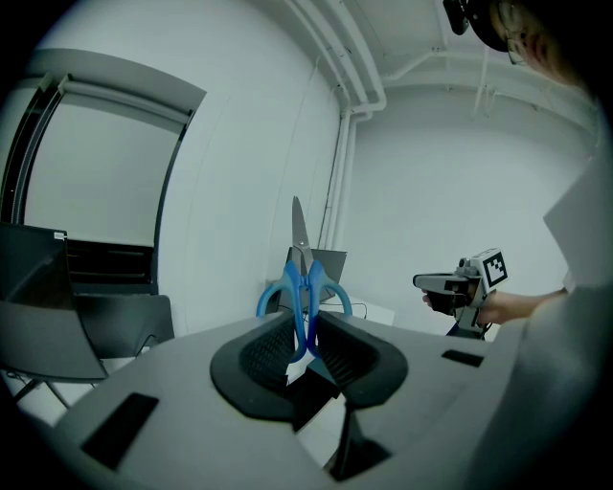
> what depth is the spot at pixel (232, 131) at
approx. 20.5 inches
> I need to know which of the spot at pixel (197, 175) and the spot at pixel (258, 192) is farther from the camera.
the spot at pixel (258, 192)
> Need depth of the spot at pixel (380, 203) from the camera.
approx. 54.3 inches
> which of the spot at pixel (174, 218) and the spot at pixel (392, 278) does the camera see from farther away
the spot at pixel (392, 278)
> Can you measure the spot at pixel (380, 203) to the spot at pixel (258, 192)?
approx. 48.8 inches
